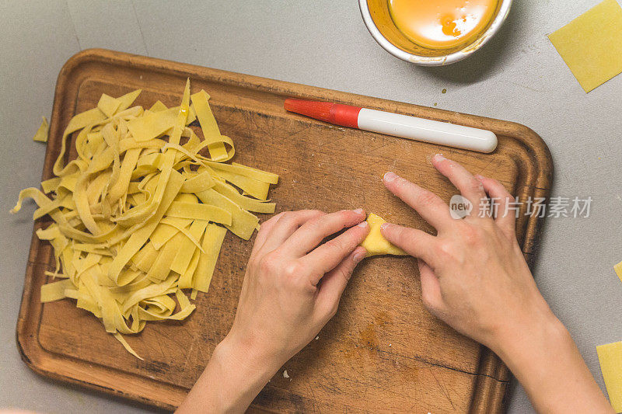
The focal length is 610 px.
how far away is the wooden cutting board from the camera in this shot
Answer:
~0.519 m.
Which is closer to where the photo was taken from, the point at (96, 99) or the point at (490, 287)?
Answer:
The point at (490, 287).
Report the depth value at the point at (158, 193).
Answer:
~0.518 m.
